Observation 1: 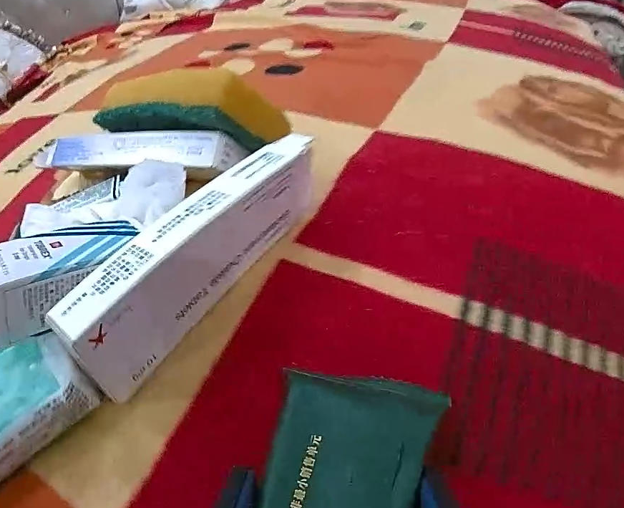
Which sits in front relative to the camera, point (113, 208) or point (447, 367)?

point (447, 367)

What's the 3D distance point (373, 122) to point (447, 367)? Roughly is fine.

around 19 centimetres

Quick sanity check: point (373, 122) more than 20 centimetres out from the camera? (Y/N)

Y

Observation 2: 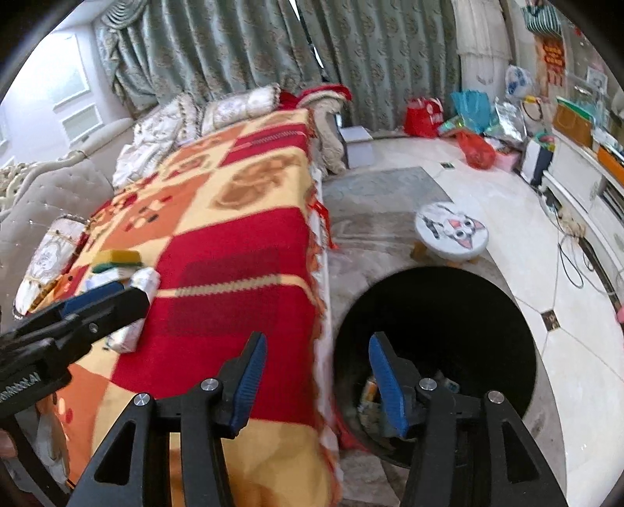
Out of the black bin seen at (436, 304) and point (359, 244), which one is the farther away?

point (359, 244)

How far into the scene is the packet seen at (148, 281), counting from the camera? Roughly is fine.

around 27 centimetres

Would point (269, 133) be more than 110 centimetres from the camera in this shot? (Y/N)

N

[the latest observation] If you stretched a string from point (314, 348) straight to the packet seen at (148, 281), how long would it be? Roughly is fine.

around 23 centimetres

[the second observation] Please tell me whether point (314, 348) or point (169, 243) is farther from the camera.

point (169, 243)

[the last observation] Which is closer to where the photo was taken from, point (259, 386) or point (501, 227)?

point (259, 386)

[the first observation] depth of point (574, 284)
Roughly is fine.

around 17 centimetres

